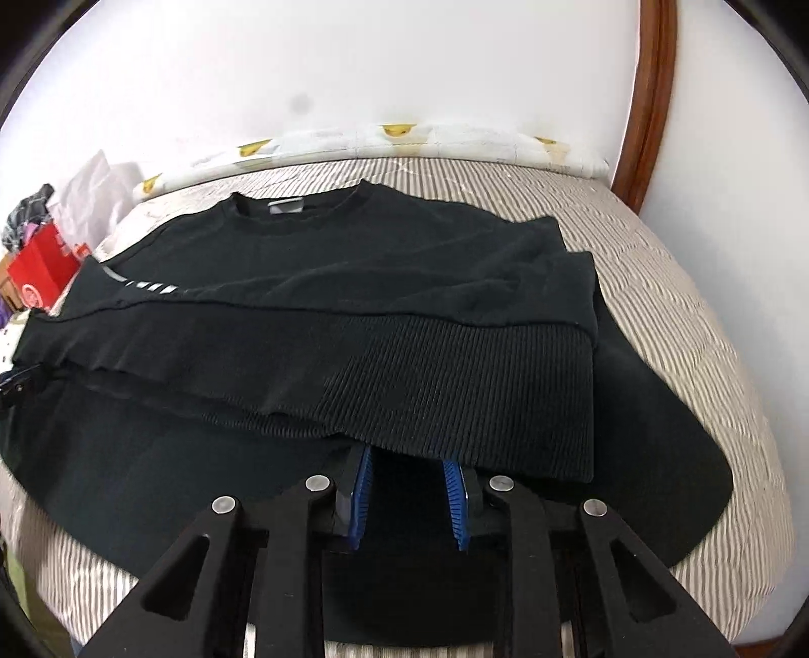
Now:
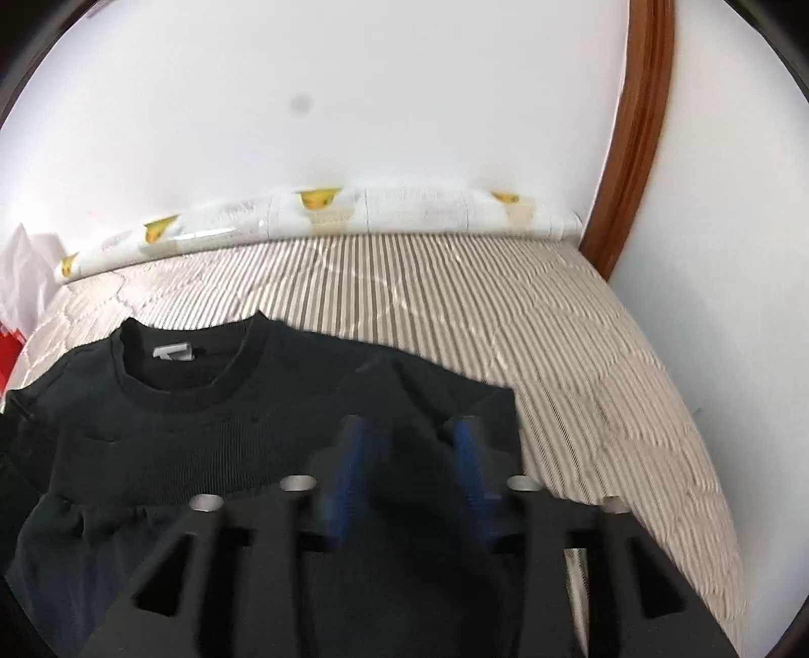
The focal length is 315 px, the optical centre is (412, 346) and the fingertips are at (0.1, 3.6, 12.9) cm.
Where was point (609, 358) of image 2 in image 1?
[630, 244]
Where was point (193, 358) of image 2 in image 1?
[302, 210]
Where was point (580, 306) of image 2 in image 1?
[607, 214]
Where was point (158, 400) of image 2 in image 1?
[272, 226]
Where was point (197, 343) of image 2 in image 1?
[306, 202]
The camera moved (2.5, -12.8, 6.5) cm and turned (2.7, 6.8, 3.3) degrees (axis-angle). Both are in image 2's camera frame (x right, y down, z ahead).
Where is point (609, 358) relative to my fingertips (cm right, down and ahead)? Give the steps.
In image 1: (630, 244)
Lens distortion: too large to triangulate
Depth by eye ≈ 25.1 cm
Right of the camera ≈ 18.2 cm
Down from the camera ≈ 1.1 cm
Offset = (right, down, depth) - fingertips = (18.2, 1.1, 25.1) - (0.1, 3.6, 12.9) = (18.1, -2.5, 12.2) cm
Is that point where the fingertips would close? no
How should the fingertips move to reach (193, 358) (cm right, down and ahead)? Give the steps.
In image 1: (302, 210)
Lens distortion: too large to triangulate
Depth by eye ≈ 20.8 cm
Right of the camera ≈ -17.7 cm
Down from the camera ≈ 0.9 cm
Offset = (right, down, depth) - fingertips = (-17.7, 0.9, 20.8) - (0.1, 3.6, 12.9) = (-17.8, -2.7, 7.9) cm
Is that point where the fingertips would close? no
